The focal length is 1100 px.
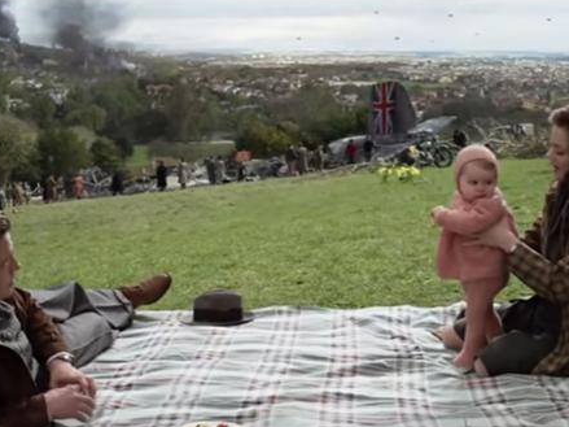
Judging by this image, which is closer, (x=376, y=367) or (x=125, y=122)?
(x=376, y=367)

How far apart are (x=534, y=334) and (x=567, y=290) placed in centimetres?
17

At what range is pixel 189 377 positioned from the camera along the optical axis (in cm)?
235

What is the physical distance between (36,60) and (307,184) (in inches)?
76.6

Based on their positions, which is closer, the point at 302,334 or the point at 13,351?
the point at 13,351

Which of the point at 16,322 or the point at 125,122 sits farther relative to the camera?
the point at 125,122

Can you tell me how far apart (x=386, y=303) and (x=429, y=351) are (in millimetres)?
973

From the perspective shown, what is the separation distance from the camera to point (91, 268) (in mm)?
4582

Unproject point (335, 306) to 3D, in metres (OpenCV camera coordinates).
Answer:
(0.16, 0.30, 3.47)

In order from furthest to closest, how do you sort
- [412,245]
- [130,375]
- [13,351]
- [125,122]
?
[125,122]
[412,245]
[130,375]
[13,351]

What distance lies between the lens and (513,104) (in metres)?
5.29

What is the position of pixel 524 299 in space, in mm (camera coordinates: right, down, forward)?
(533, 190, 2439)

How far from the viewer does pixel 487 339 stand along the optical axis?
7.70 ft

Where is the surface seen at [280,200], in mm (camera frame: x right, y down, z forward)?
(-22, -73, 6184)

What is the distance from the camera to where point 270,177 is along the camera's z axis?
626 centimetres

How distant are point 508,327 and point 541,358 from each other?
14cm

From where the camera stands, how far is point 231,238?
16.8ft

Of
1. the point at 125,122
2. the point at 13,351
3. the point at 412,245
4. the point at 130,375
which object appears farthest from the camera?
the point at 125,122

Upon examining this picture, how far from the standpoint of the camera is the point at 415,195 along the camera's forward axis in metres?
5.95

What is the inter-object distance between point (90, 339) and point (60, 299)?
181 millimetres

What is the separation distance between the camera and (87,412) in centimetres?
205

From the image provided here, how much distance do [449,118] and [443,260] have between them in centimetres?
350

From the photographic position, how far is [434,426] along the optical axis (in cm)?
204
